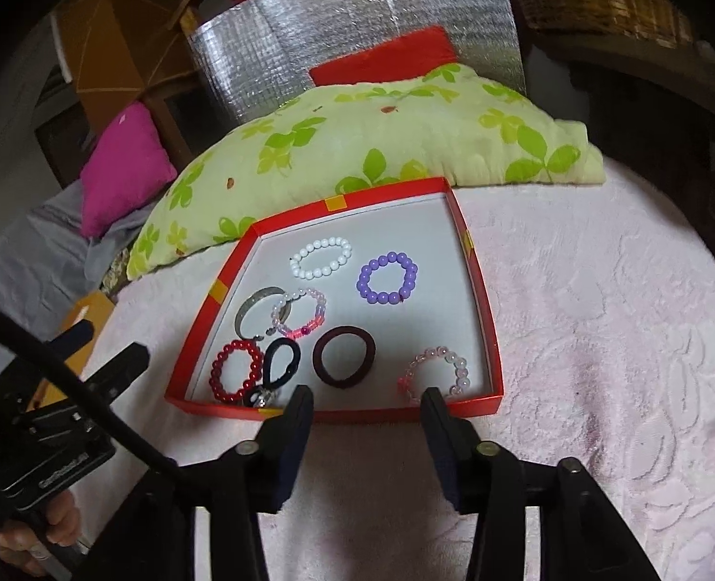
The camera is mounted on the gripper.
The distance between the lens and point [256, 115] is 33.6 in.
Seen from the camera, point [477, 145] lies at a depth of 11.8 in.
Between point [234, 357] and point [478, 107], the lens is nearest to point [234, 357].
